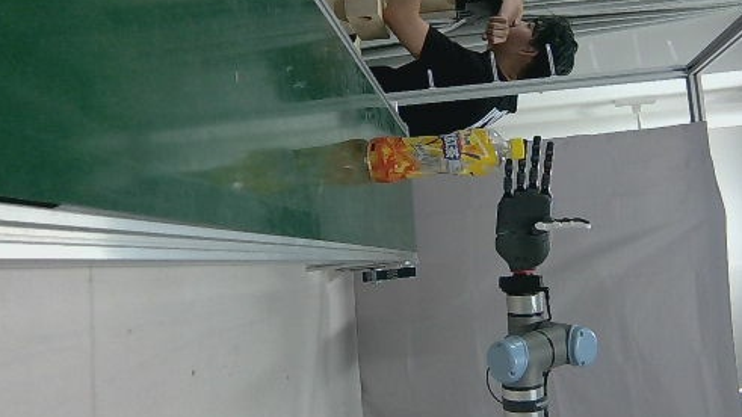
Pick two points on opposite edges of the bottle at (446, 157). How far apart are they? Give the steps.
Real span ≈ 5.9 cm
Opposite edges: (445, 135), (448, 173)
Apparent span = √((448 − 445)² + (173 − 135)²) = 38 px
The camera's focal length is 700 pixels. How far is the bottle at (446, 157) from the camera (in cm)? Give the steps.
Depth = focal length × real span / apparent span = 700 × 5.9 / 38 = 108.7 cm
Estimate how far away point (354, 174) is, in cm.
88.2
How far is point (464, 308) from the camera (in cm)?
174.9
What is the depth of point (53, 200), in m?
0.254
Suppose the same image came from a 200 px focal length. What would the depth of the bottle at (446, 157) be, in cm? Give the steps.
Depth = focal length × real span / apparent span = 200 × 5.9 / 38 = 31.1 cm
